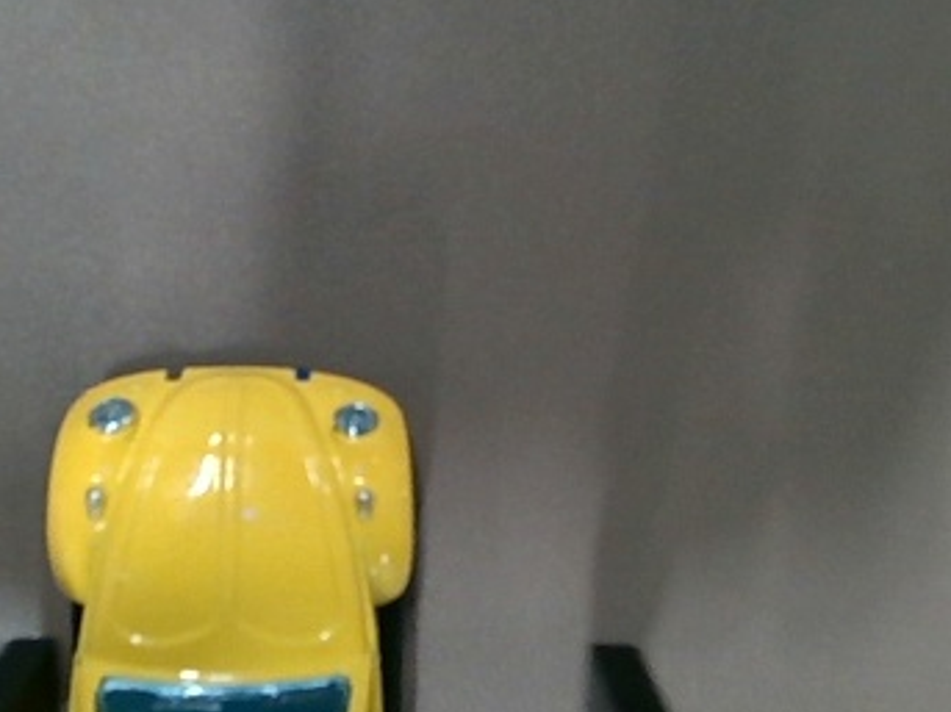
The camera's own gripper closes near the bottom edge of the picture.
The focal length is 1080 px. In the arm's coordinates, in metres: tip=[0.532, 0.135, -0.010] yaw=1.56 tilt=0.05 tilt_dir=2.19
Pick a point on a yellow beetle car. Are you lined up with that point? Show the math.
Yellow beetle car: at (234, 502)
Going straight down, the gripper lands at: (332, 682)
Gap right in the image ≈ -0.010 m
Gap up in the image ≈ 0.037 m
Image right, in the arm's axes = (cos(yaw), sin(yaw)) = (cos(1.56), sin(1.56)) = (0.011, 1.000)
Image up, in the arm's axes = (-sin(yaw), cos(yaw)) = (-1.000, 0.011)
Move = gap right × image right + gap up × image up = -0.010 × (0.011, 1.000) + 0.037 × (-1.000, 0.011) = (-0.037, -0.010) m
New position = tip + move = (0.532, 0.135) + (-0.037, -0.010) = (0.495, 0.125) m
Distance to move = √((-0.037)² + (-0.010)²) = 0.038 m
Lined up (within 0.02 m)? 0.038 ≥ 0.02, so no
